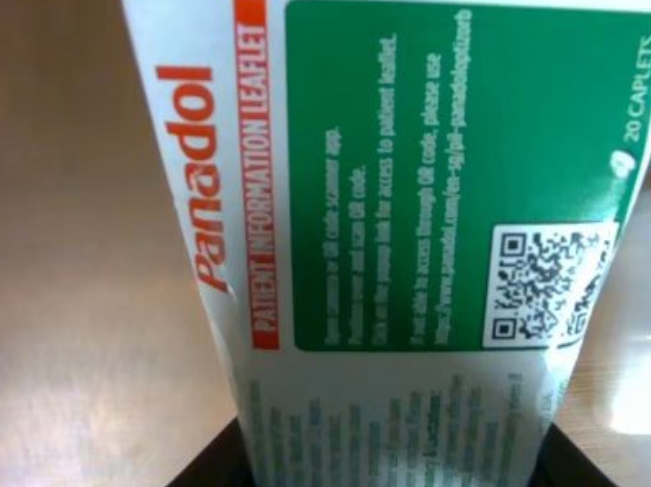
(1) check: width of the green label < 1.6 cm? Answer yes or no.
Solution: No
